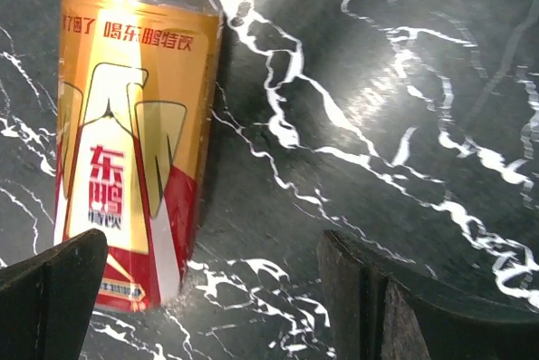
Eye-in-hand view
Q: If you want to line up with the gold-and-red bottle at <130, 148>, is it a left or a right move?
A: left
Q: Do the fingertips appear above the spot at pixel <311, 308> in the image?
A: yes
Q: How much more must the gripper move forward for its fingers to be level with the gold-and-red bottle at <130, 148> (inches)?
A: ~1.2 in
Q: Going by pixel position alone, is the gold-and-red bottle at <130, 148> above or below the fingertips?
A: above
